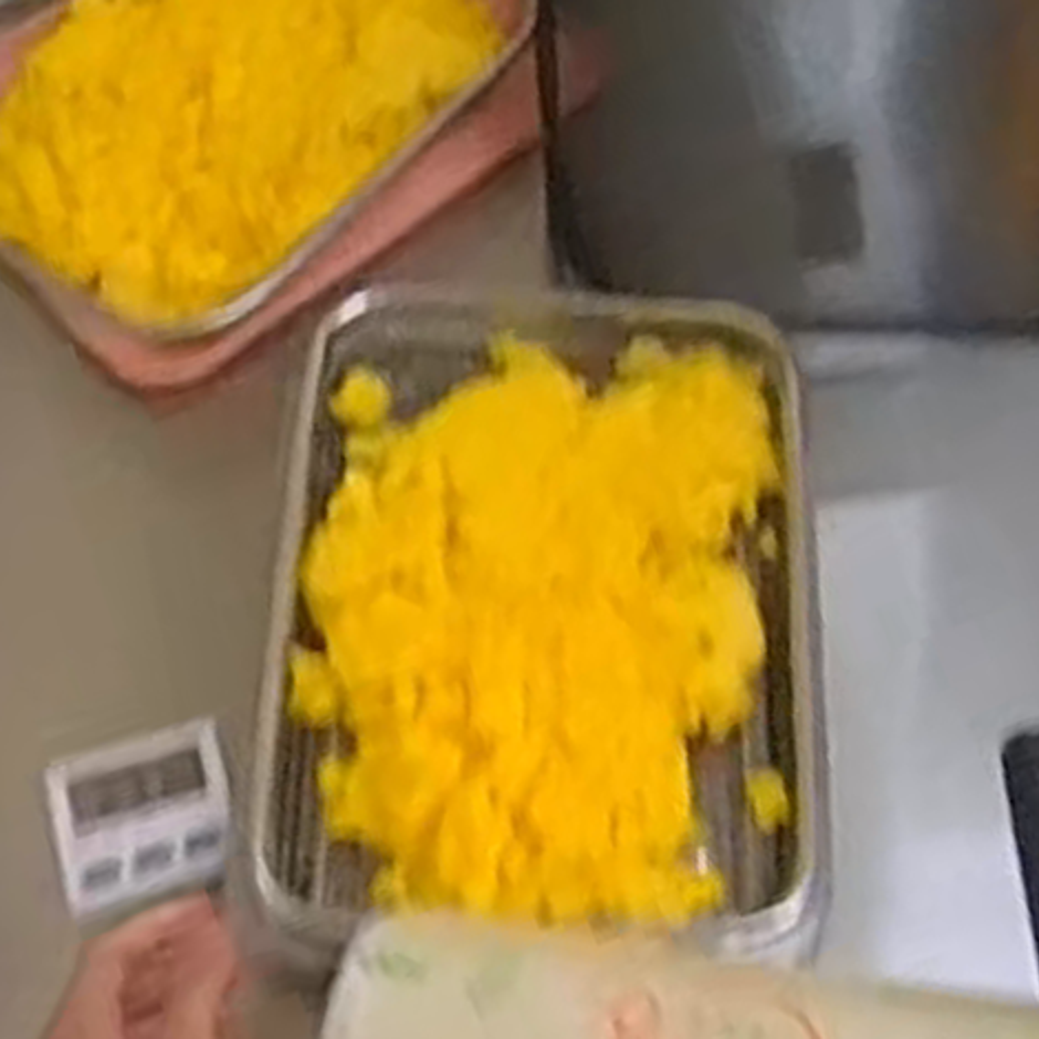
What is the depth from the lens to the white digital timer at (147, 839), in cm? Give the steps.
Edge pixels: (53, 849), (230, 798)
Real size parallel to the image plane ≈ 7.5 cm
Size in pixels = √((230 − 53)² + (849 − 798)²) = 184 px
Focal length ≈ 1770 px
Depth = focal length × real size ÷ size in pixels = 1770 × 7.5 ÷ 184 = 72.1 cm
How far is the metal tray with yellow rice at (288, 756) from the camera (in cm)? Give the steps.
Edge pixels: (716, 300), (716, 953)
Real size parallel to the image plane ≈ 28.1 cm
Size in pixels = 953 − 300 = 653 px
Depth = focal length × real size ÷ size in pixels = 1770 × 28.1 ÷ 653 = 76.2 cm
